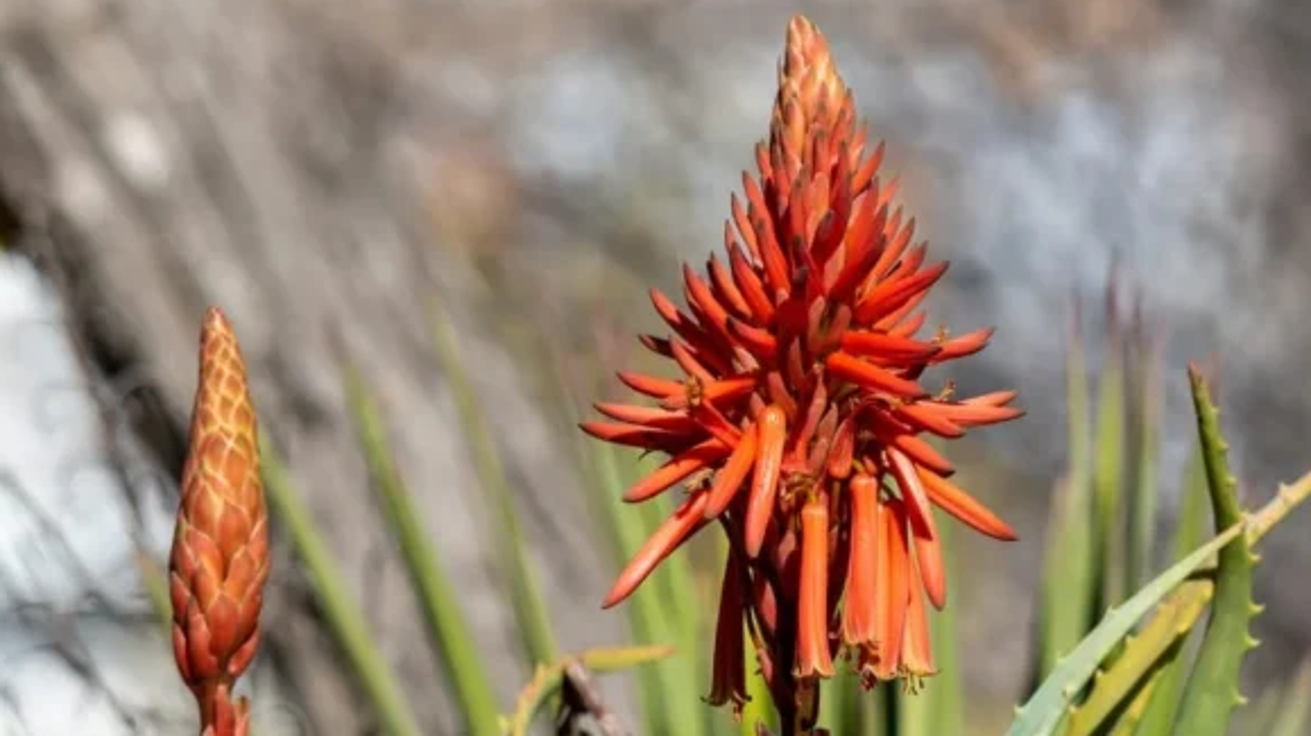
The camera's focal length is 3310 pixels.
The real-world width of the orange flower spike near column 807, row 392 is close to 131 millimeters.
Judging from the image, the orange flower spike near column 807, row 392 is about 202 millimeters long.
